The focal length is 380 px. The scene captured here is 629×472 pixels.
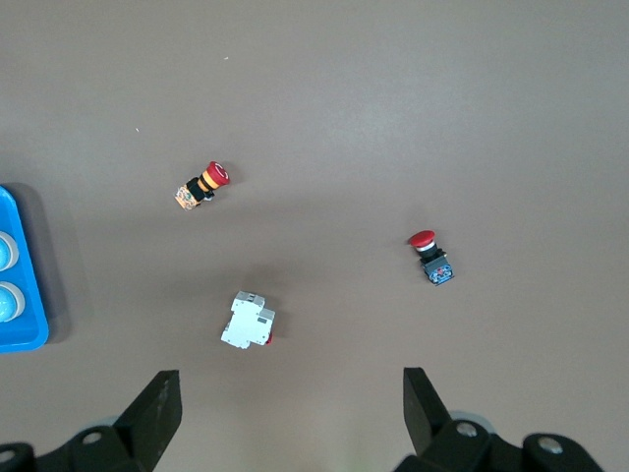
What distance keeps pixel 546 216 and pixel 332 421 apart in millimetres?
480

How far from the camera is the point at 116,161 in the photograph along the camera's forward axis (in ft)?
1.860

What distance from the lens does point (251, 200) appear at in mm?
576

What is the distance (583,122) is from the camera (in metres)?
0.544

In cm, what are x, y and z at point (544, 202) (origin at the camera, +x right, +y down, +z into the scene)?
(34.4, -5.3, 56.8)

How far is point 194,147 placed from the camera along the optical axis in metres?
0.561

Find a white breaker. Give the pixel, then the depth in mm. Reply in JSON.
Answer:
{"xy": [248, 321], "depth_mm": 576}

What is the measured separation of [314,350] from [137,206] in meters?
0.361

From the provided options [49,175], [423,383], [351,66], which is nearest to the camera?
[423,383]

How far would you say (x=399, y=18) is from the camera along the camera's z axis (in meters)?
0.520

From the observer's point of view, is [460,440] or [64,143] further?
[64,143]

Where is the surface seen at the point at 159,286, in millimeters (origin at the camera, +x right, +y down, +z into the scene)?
(-251, 79, 606)

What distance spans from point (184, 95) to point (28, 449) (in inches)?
20.88

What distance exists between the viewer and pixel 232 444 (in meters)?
0.664

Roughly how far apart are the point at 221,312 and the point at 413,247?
0.321 metres

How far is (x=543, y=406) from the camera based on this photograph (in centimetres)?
63.8

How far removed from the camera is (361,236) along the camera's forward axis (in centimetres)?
58.4

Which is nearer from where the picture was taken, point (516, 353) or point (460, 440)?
point (460, 440)
